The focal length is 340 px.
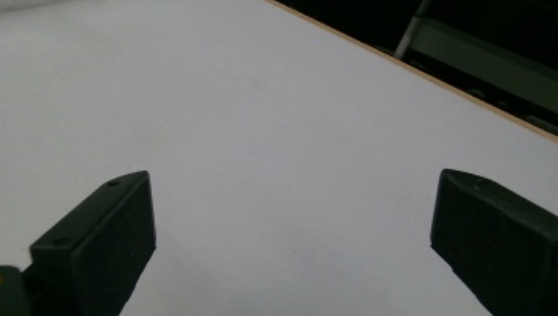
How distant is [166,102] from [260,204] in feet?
0.383

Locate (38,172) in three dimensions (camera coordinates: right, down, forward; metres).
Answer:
(-0.141, 0.009, 0.192)

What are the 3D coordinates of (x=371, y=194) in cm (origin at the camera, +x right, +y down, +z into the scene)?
(6.6, 2.6, 24.6)

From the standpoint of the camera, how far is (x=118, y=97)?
255 millimetres

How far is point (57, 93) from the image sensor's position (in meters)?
0.242

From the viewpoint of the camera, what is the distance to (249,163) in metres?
0.240

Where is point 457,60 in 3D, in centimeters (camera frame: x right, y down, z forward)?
(84.0, -46.2, 164.4)

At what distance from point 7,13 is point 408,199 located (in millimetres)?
382

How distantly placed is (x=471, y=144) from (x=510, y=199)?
0.275 m

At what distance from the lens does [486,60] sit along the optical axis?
5.196ft

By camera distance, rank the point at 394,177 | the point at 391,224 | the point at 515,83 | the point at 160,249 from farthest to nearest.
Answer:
1. the point at 515,83
2. the point at 394,177
3. the point at 391,224
4. the point at 160,249

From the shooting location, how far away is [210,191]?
0.213m

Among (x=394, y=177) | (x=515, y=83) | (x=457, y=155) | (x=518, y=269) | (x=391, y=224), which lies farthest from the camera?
(x=515, y=83)

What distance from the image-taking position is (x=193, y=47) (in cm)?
33.3

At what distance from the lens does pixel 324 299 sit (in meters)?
0.182

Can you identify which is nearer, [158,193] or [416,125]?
[158,193]

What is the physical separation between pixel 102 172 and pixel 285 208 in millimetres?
116

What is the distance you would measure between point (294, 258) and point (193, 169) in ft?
0.286

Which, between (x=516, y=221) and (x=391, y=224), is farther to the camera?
(x=391, y=224)

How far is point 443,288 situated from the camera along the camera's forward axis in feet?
0.672

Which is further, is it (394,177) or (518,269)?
(394,177)

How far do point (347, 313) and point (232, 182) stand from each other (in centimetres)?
10.4

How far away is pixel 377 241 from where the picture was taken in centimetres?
21.8
